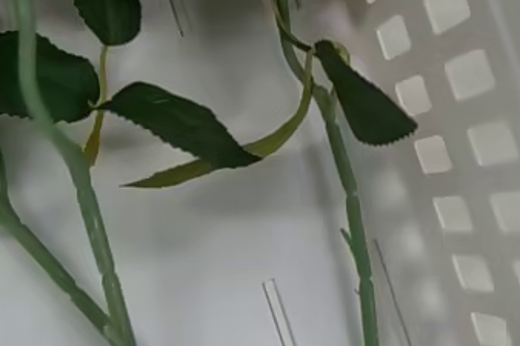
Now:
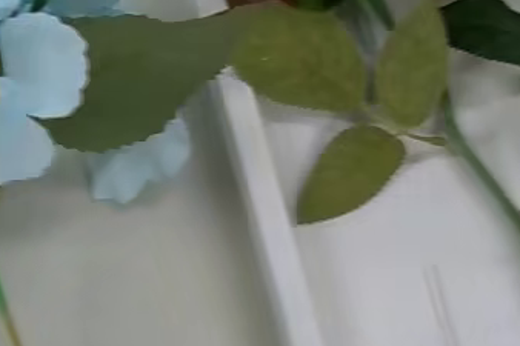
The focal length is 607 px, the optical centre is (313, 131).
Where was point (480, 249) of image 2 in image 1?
out of view
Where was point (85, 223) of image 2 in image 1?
out of view
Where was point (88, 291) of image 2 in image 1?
out of view
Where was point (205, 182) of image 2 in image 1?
out of view
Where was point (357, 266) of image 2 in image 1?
out of view
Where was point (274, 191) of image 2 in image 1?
out of view
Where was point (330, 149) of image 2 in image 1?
out of view
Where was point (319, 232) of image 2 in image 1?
out of view
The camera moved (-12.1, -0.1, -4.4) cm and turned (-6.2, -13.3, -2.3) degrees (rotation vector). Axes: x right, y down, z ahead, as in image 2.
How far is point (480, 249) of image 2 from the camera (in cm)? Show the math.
In image 1: out of view, so can't triangulate
Depth: about 28.4 cm
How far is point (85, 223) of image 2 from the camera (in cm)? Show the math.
In image 1: out of view, so can't triangulate
Depth: about 28.2 cm
